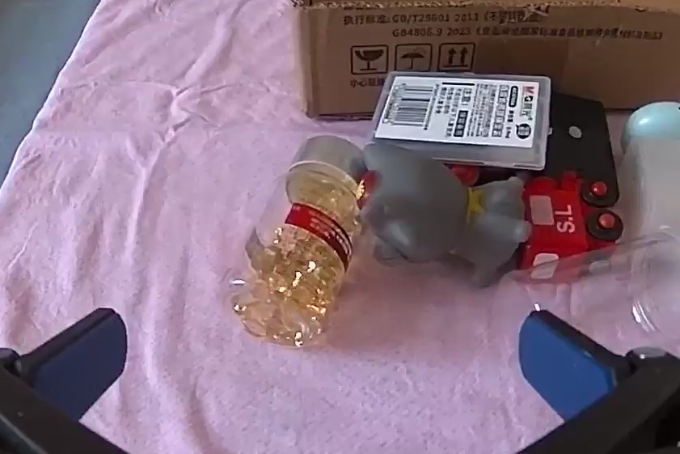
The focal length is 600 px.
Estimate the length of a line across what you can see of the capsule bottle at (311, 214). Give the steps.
Actual span ≈ 9.5 cm
Edges: (269, 340), (338, 138)
Apparent span = √((338 - 269)² + (340 - 138)²) = 213 px
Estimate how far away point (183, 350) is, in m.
0.25
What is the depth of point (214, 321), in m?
0.26
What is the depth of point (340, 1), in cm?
41.7
